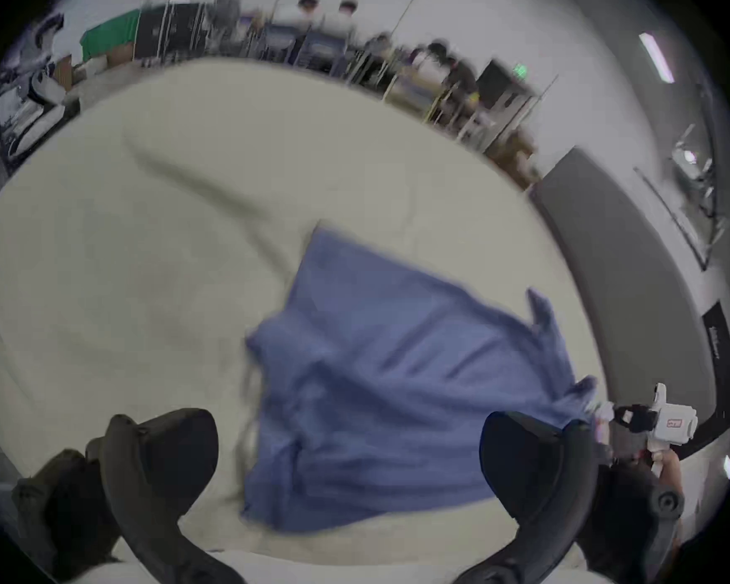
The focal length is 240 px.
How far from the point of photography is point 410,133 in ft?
2.358

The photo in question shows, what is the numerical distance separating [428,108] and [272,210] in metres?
2.767

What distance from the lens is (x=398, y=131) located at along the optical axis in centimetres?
66.9

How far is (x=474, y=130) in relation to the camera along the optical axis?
334.0 centimetres

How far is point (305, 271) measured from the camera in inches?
9.91

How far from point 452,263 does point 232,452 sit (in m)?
0.395

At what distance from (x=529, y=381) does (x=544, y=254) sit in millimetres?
627

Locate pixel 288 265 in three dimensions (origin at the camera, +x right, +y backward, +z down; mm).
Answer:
(-83, -246, -29)

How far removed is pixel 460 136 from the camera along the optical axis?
2450 millimetres

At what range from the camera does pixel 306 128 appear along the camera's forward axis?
430mm

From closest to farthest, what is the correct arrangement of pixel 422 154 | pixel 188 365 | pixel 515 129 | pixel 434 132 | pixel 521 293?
pixel 188 365, pixel 521 293, pixel 422 154, pixel 434 132, pixel 515 129

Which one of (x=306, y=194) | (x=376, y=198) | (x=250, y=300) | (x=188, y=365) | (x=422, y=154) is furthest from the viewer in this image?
(x=422, y=154)

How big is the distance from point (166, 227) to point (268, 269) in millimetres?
138

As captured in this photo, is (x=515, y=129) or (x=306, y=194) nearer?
(x=306, y=194)

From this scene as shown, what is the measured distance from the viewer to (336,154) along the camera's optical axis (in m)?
0.411

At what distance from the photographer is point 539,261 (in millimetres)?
656

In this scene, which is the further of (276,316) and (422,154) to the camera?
(422,154)

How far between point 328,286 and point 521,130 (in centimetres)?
707.3

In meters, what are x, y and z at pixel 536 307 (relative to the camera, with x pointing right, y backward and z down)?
(0.412, -0.475, 0.035)

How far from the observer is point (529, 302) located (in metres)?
0.473

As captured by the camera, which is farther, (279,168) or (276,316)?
(279,168)

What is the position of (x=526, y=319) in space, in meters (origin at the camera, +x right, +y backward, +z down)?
(0.343, -0.428, 0.056)

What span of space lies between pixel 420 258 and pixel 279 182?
0.238m
